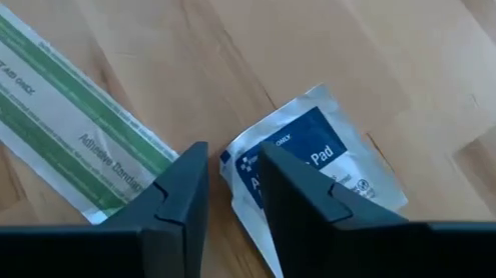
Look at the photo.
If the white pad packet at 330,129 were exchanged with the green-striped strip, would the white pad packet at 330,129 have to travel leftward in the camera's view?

yes

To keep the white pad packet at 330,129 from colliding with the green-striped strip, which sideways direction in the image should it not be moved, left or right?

left

